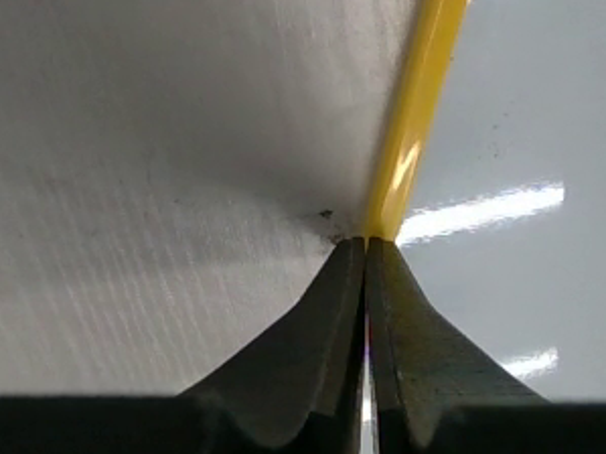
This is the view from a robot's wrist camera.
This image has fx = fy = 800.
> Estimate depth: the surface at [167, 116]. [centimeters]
13.3 centimeters
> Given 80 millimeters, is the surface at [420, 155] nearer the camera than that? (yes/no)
No
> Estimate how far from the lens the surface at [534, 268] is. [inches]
6.6 inches
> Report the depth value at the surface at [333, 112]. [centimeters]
13.7 centimeters
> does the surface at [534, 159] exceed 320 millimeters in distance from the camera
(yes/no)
No
